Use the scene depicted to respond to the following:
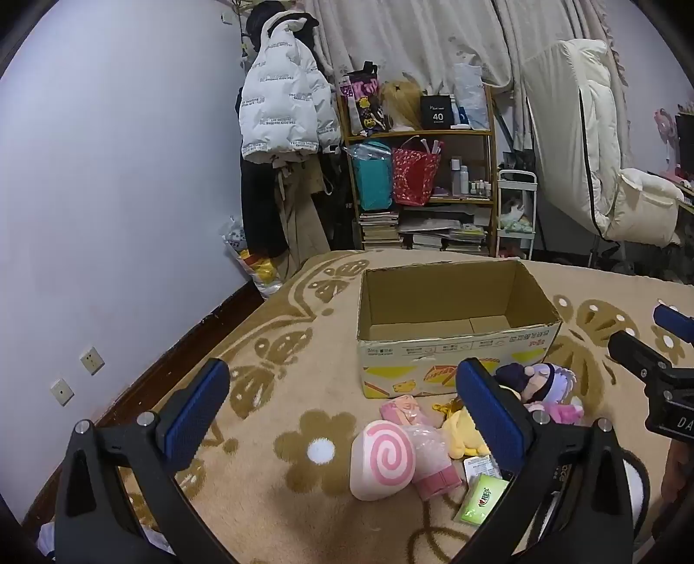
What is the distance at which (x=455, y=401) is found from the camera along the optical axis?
0.276 meters

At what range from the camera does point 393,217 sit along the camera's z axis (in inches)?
48.52

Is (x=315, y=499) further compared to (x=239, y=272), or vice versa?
(x=239, y=272)

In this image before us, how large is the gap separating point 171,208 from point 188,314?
0.493 m

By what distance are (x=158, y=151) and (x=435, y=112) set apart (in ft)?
3.970

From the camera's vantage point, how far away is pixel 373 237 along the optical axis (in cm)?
131.1

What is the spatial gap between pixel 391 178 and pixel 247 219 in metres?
0.682

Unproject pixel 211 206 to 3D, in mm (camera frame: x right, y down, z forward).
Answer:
(-633, -367, 1141)

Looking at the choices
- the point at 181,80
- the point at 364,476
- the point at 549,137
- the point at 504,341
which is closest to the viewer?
the point at 364,476

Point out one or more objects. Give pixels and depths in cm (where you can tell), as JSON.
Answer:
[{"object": "pink swirl cushion", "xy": [384, 460], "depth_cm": 20.2}, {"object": "purple-haired doll", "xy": [542, 382], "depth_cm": 22.8}, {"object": "coat rack", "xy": [282, 113], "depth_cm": 82.7}, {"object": "white chair", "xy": [607, 174]}, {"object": "yellow plush", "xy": [462, 434], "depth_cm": 22.7}, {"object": "cluttered shelf", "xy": [463, 132], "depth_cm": 94.9}]

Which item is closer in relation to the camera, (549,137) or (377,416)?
(377,416)

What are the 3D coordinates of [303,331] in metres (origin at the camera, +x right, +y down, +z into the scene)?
(-0.071, 0.088, 0.475)

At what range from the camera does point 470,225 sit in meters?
1.202

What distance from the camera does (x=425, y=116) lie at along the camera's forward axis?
3.254ft

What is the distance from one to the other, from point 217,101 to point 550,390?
160.0 centimetres

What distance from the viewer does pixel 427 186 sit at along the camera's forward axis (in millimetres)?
1075

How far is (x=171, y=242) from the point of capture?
3.213 ft

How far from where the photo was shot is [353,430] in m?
0.287
